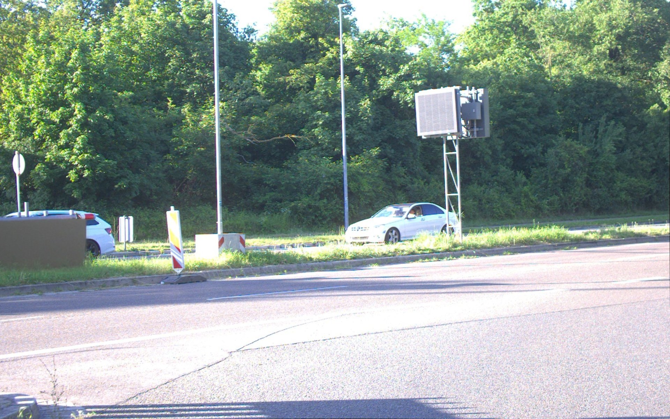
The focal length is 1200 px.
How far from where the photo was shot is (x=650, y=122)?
72.6 meters

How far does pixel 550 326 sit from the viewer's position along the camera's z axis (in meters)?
13.4

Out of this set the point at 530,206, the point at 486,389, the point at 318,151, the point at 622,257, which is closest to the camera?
the point at 486,389

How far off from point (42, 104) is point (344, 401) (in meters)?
42.6

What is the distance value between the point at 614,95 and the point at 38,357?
63.9m

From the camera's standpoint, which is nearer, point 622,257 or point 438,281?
point 438,281

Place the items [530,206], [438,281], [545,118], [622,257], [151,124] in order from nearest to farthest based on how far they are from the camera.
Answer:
1. [438,281]
2. [622,257]
3. [151,124]
4. [530,206]
5. [545,118]

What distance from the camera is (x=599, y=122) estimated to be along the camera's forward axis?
71.3 m

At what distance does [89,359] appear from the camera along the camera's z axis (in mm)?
11133

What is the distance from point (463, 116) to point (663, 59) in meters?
48.1

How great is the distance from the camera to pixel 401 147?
58.7 meters

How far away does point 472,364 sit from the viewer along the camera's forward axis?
416 inches

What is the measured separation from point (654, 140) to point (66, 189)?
121ft

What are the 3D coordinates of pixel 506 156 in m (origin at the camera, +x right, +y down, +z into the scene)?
(9.63, -2.67, 66.11)

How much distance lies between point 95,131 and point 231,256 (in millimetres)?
26502

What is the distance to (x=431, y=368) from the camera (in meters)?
10.4

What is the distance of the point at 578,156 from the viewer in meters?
64.5

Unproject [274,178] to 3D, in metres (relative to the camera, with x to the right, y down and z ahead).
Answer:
(-2.78, -1.25, 56.77)

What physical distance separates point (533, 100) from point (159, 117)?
79.3 ft

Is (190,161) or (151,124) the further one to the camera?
(190,161)

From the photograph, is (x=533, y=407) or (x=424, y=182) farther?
(x=424, y=182)

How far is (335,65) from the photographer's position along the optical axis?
2403 inches

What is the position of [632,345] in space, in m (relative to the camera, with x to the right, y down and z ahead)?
(2.94, 1.36, 11.72)
